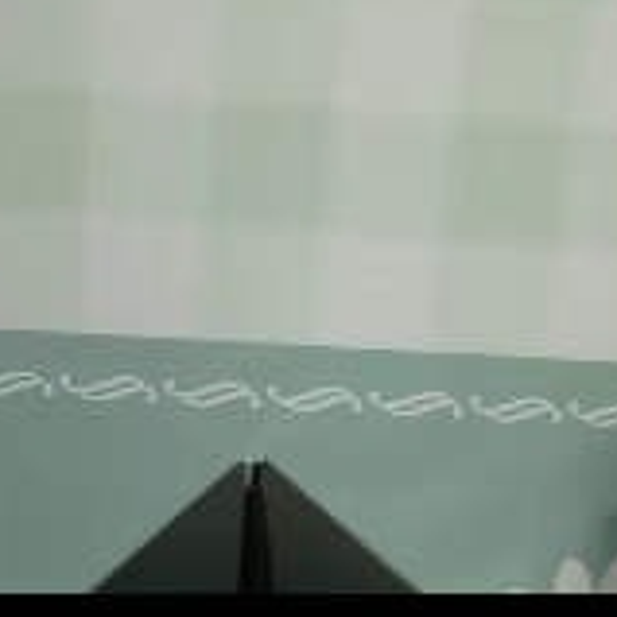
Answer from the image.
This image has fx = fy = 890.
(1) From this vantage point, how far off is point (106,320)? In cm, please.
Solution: 30.5 cm
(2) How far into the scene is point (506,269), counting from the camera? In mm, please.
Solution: 318 mm
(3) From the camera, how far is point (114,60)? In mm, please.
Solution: 293 mm
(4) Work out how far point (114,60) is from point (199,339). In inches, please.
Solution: 3.9 in
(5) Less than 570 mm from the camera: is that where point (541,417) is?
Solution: Yes
